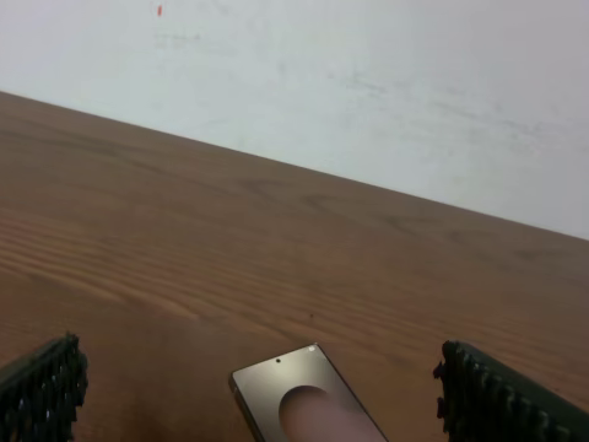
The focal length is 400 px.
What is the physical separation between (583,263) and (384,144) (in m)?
0.335

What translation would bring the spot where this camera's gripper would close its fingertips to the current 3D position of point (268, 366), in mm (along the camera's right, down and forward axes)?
(-12, 69, 187)

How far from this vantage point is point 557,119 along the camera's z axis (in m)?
0.588

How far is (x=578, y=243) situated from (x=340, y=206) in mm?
410

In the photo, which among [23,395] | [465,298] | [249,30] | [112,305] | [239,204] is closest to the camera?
[23,395]

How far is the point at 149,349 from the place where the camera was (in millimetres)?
279

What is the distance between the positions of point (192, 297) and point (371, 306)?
17.0 cm

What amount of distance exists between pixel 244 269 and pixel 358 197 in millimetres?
263

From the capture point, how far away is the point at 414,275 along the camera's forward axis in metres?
0.451

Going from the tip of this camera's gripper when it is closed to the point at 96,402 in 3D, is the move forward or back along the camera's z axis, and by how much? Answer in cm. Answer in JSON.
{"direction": "forward", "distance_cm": 14.2}

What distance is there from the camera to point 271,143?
0.609 metres

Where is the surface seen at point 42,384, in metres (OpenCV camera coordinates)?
(-0.049, 0.032, 0.074)

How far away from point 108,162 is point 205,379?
328mm

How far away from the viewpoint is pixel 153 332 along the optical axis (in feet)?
0.961

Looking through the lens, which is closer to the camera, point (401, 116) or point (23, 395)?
point (23, 395)

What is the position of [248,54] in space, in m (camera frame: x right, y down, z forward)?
(-0.064, -0.228, 0.543)

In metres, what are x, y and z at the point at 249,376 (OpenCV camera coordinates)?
(-0.031, 0.107, 0.272)

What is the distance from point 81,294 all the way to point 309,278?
0.206m

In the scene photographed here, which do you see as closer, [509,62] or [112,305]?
[112,305]

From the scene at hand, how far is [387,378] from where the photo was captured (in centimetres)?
31.8

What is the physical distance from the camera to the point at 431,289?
1.439ft

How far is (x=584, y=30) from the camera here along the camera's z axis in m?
0.528

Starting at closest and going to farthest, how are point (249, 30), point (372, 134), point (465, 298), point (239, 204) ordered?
point (465, 298), point (239, 204), point (249, 30), point (372, 134)

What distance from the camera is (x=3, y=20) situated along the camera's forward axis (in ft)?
1.716

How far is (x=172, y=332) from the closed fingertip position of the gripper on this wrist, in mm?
226

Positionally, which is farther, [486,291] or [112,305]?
[486,291]

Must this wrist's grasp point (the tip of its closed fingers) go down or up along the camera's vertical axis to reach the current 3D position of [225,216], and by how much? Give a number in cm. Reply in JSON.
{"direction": "up", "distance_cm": 3.9}
